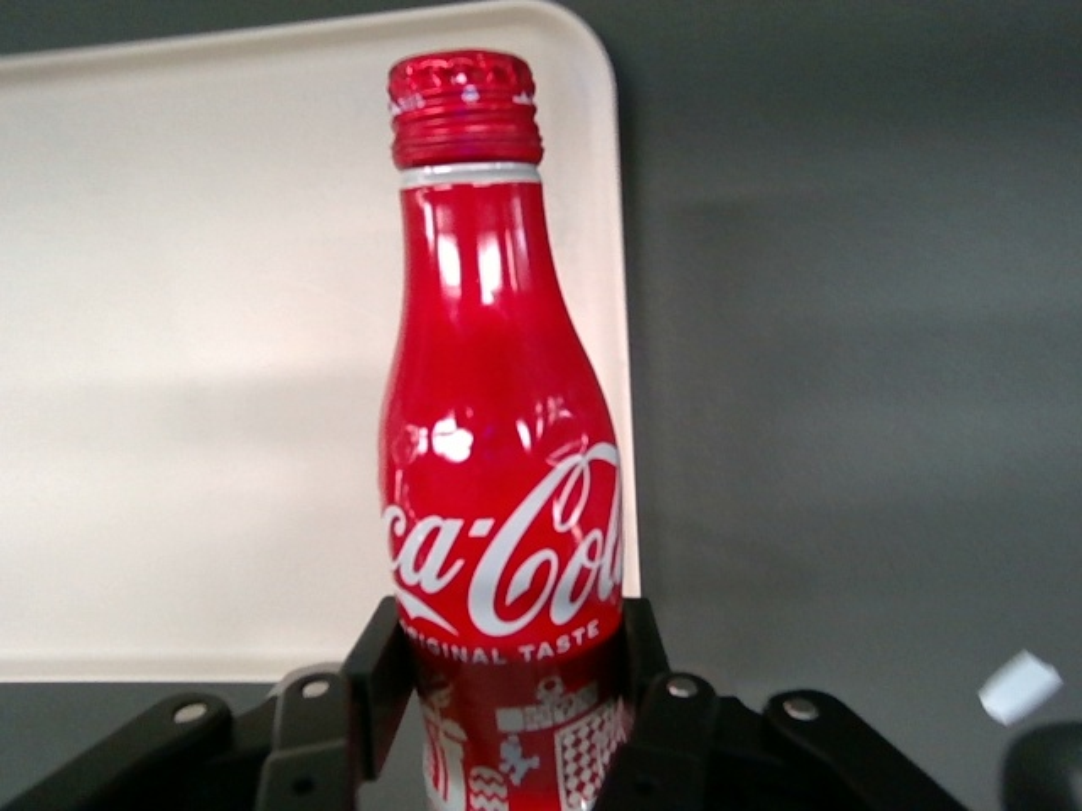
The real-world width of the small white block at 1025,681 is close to 0.032 meters.
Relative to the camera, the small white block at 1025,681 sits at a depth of 0.273 meters.
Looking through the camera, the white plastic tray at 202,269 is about 0.272 meters away.
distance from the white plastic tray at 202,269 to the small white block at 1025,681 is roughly 0.388 meters
